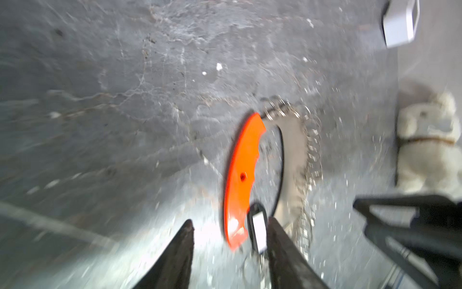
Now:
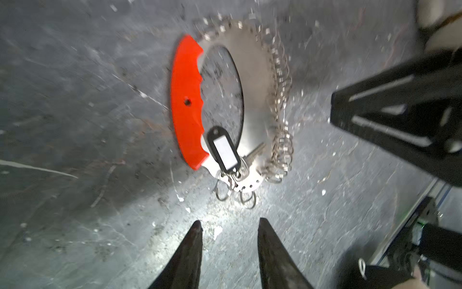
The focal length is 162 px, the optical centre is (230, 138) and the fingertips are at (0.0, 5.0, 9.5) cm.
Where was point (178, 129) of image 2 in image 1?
[228, 204]
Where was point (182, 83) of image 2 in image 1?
[242, 159]
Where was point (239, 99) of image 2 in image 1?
[279, 176]
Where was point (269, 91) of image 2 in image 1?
[301, 172]
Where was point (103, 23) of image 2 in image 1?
[192, 85]
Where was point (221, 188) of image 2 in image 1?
[247, 267]
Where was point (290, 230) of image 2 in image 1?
out of view
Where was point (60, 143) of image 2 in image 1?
[113, 204]
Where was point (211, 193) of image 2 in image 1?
[237, 271]
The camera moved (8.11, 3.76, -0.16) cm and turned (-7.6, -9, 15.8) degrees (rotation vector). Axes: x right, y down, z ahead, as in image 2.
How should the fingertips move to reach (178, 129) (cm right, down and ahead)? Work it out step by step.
Match in image 1: (228, 204)
Lens distortion: small
Without the rotation = (228, 204) rotated by (7.6, 9, -15.8) degrees = (268, 176)
Shift in x = 268 - 178 = 90 px
Pixels from centre = 268 - 230 = 38 px
Depth = (focal length * move right - pixels from centre * move ahead) / shift = (162 * 8.11 - 38 * (-0.16)) / 90 = (1313.82 - (-6.08)) / 90 = 1319.9 / 90 = 14.7 cm
Right of the camera = (x - centre x) * depth / focal length = (178 - 230) * 14.7 / 162 = -4.7 cm
Down from the camera = (y - centre y) * depth / focal length = (129 - 138) * 14.7 / 162 = -0.8 cm
Offset = (right, down, depth) - fingertips = (-4.7, -0.8, 14.7) - (0.0, 5.0, 9.5) = (-4.7, -5.8, 5.2) cm
Between the fingers? no
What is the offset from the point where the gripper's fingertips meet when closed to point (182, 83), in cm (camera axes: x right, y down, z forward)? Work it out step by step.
Match in image 1: (242, 159)
Lens distortion: small
Without the rotation = (242, 159) rotated by (7.6, 9, -15.8) degrees = (270, 130)
Shift in x = 270 - 182 = 88 px
Pixels from centre = 270 - 230 = 40 px
Depth = (focal length * move right - pixels from centre * move ahead) / shift = (162 * 8.11 - 40 * (-0.16)) / 88 = (1313.82 - (-6.4)) / 88 = 1320.22 / 88 = 15.0 cm
Right of the camera ≈ -4.5 cm
Down from the camera ≈ -4.7 cm
Offset = (right, down, depth) - fingertips = (-4.5, -4.7, 15.0) - (0.0, 5.0, 9.5) = (-4.5, -9.7, 5.5) cm
Between the fingers? no
